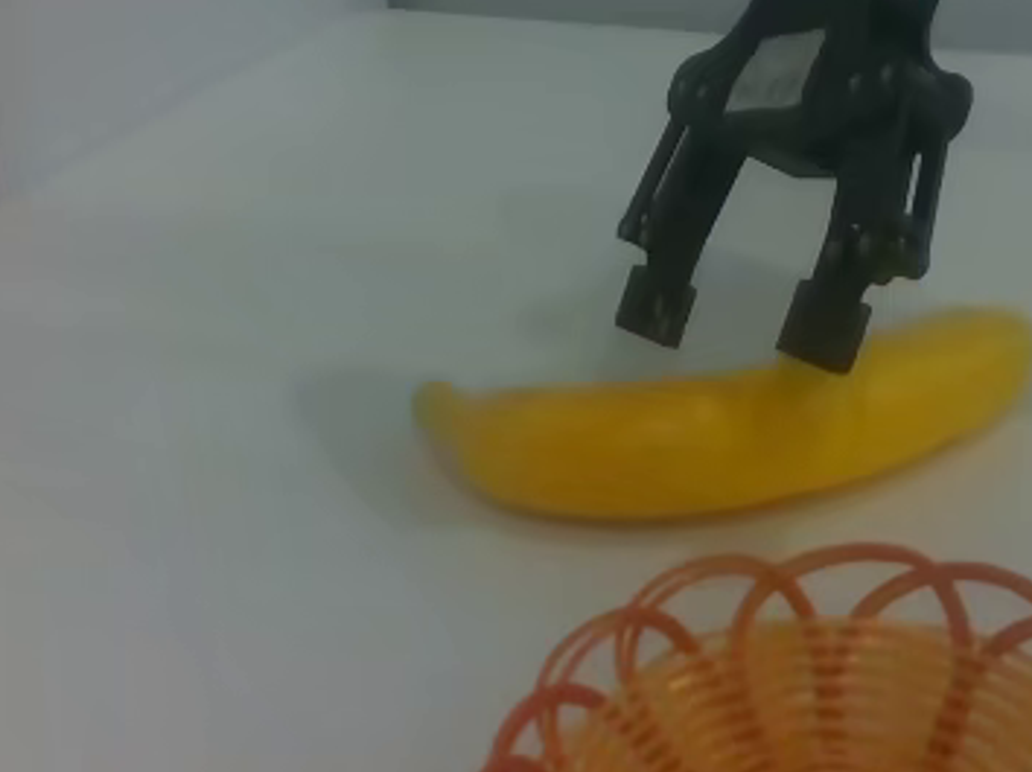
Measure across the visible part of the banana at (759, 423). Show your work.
Physical size: about 17.1 cm
Edge pixels: (457, 466), (1026, 386)
Size in pixels = sqrt((1026 - 457)^2 + (466 - 386)^2) = 575 px
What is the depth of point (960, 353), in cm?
50.2
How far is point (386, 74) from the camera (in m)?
0.869
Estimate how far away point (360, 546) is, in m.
0.466
